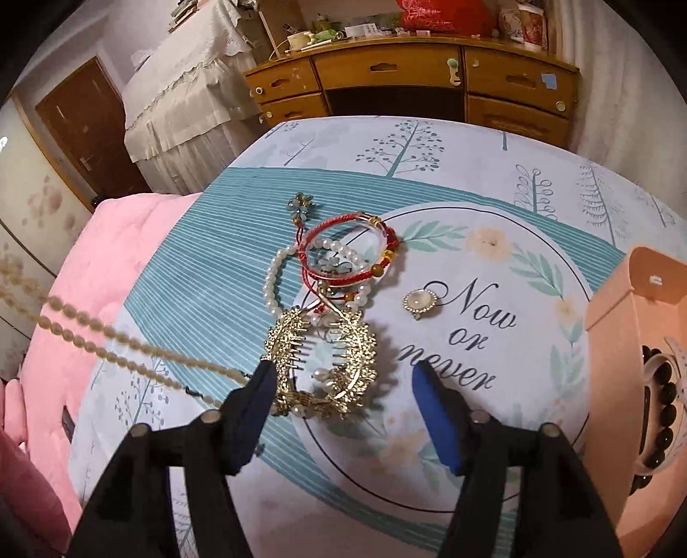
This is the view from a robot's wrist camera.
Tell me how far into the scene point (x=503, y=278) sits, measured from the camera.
140 mm
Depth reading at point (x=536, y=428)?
94 mm
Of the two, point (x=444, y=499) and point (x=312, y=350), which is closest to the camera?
point (x=444, y=499)
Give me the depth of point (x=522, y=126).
524 mm
